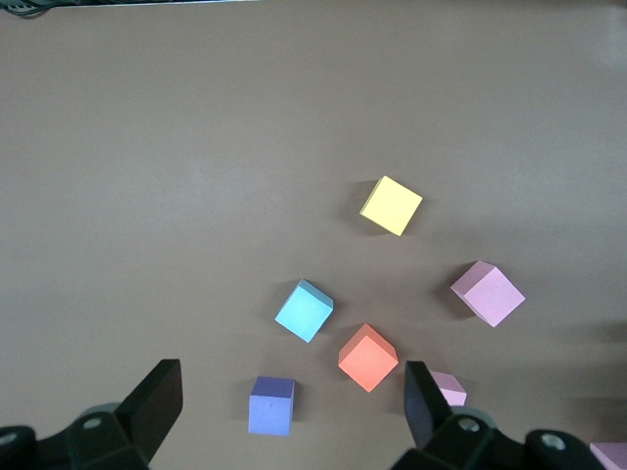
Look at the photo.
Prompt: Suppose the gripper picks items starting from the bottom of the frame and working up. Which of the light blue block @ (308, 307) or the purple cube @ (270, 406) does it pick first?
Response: The purple cube.

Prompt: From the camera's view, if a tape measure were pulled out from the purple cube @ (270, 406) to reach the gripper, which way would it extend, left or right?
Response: Right.

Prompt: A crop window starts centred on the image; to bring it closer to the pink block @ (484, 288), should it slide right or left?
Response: Right.

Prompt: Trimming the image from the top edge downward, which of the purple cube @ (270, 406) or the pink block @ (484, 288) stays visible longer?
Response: The purple cube.

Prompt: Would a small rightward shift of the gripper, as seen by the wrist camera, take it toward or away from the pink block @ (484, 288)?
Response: Toward.

